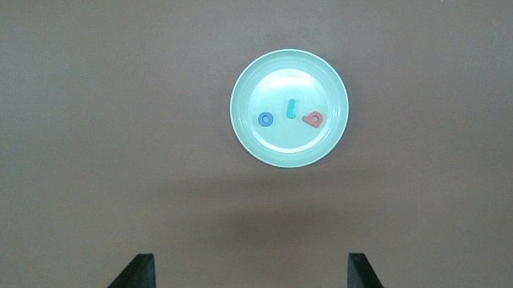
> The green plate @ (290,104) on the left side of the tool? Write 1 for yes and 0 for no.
0
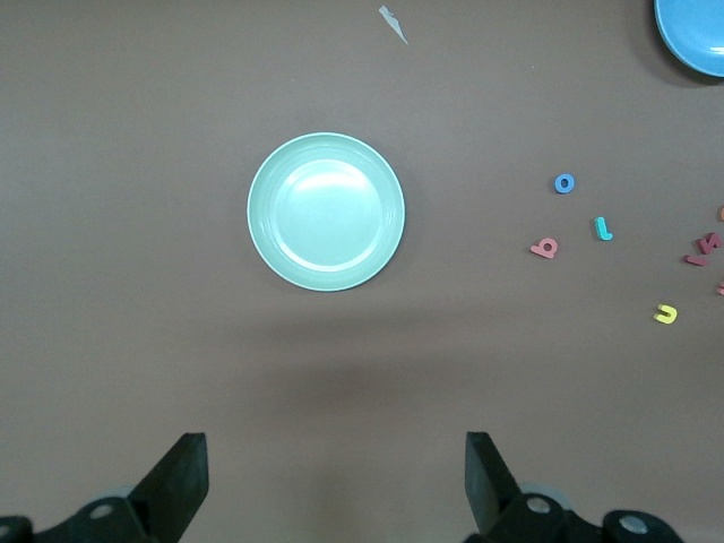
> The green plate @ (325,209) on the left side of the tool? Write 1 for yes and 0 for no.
1
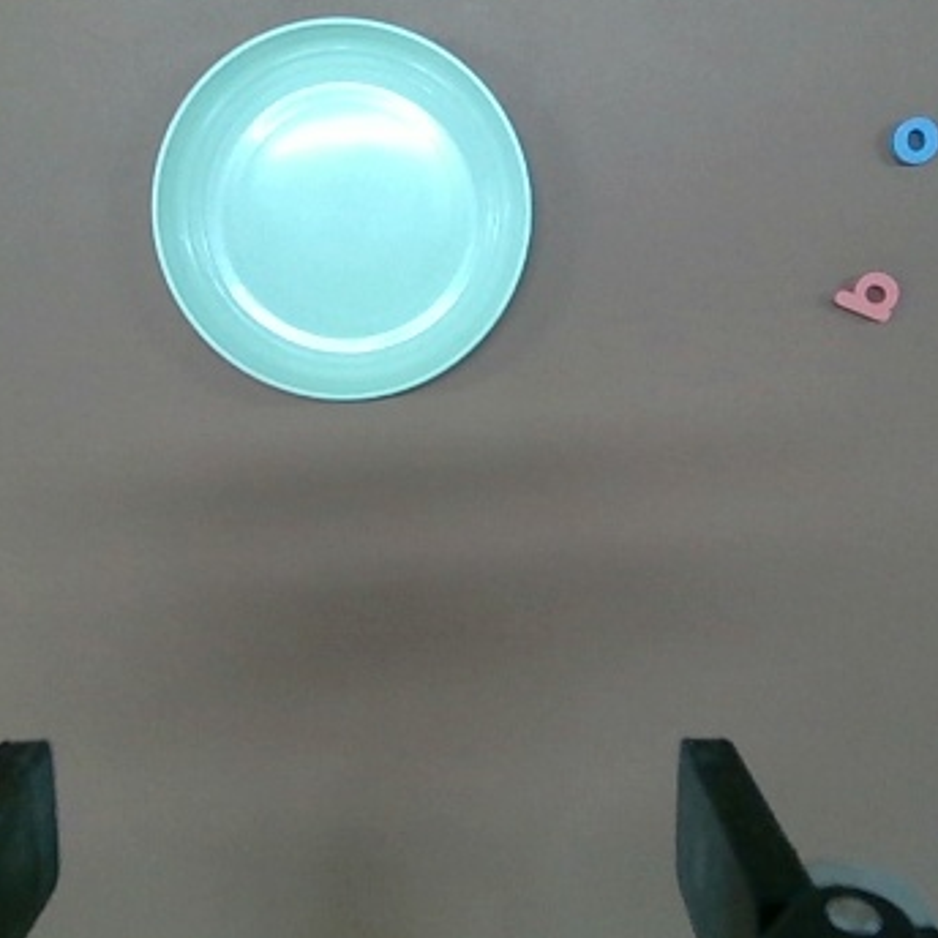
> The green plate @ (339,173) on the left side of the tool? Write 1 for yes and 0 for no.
1
